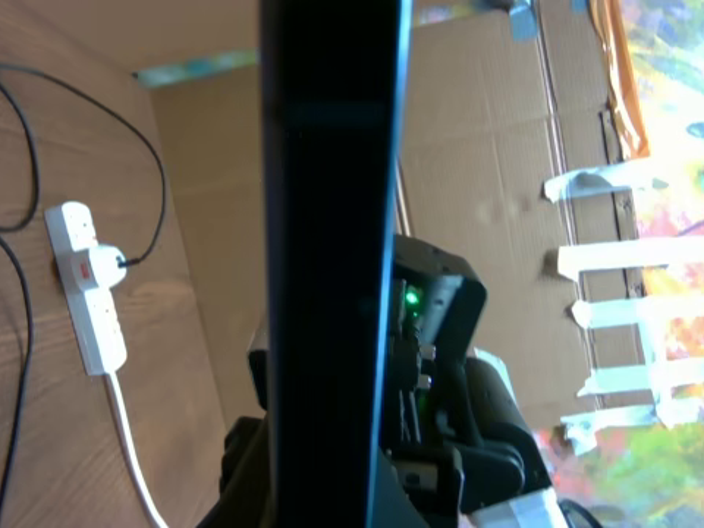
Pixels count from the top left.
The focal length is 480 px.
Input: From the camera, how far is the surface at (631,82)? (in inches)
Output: roughly 35.8 inches
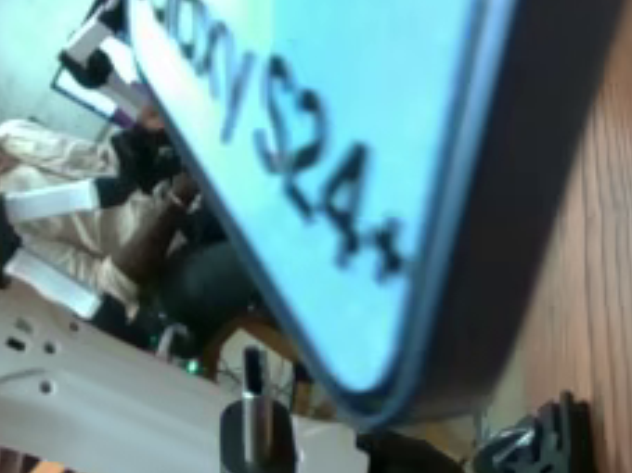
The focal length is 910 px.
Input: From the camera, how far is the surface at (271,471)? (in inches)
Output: roughly 3.5 inches
